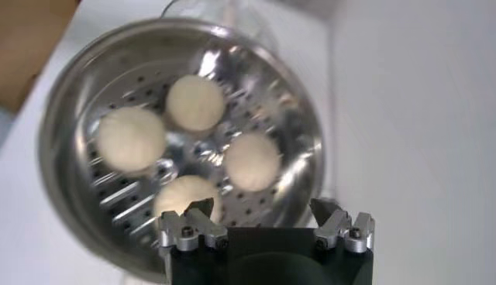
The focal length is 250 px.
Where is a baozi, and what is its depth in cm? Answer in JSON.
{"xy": [194, 102], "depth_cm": 31.4}
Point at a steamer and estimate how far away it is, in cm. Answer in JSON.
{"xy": [297, 132], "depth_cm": 35.6}
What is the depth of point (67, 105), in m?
0.256
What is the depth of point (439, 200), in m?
0.621
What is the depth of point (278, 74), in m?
0.346
